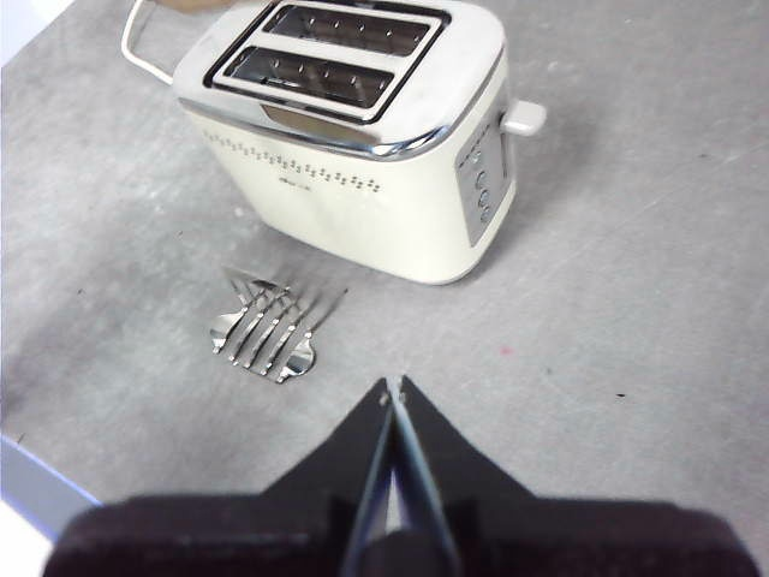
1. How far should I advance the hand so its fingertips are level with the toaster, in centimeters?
25.2 centimetres more.
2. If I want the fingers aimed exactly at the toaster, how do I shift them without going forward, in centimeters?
Go 2.1 centimetres to the left and 1.6 centimetres up.
